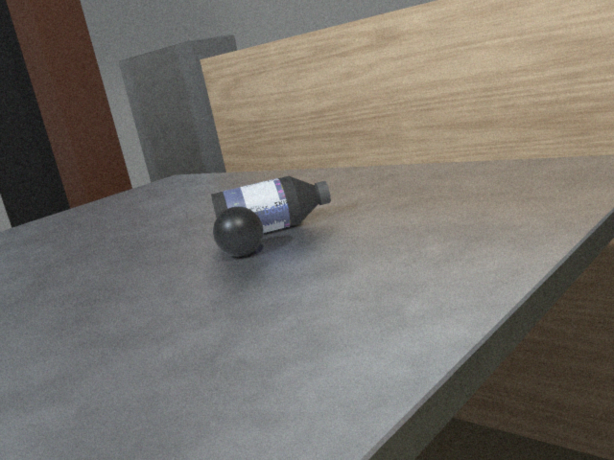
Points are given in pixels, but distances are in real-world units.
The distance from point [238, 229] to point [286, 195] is 107 mm.
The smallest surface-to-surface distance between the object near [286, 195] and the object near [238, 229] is 21 mm.
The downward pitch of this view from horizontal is 15°.
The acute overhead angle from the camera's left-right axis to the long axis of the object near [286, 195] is 12°.
